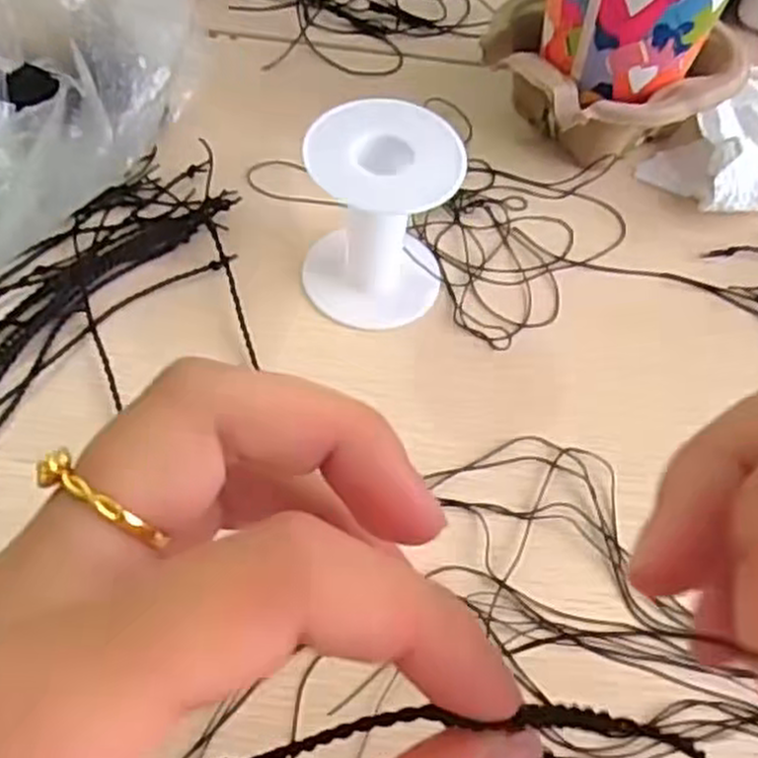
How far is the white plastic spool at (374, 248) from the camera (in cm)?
30.6
